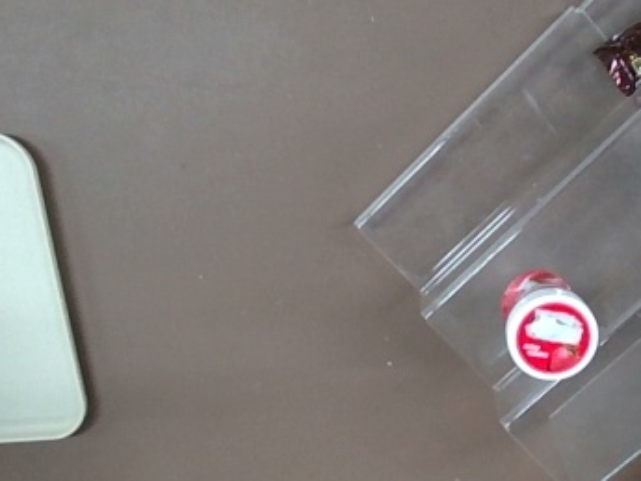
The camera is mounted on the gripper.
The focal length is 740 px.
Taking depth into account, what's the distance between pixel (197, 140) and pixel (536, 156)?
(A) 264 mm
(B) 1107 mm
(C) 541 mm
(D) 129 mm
(A) 264 mm

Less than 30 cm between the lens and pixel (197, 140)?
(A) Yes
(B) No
(B) No

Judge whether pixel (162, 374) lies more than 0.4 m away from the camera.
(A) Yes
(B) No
(A) Yes

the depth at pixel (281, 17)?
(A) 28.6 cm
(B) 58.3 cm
(B) 58.3 cm

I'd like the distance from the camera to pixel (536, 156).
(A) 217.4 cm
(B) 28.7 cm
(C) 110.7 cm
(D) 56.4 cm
(D) 56.4 cm

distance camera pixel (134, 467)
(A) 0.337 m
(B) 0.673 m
(B) 0.673 m

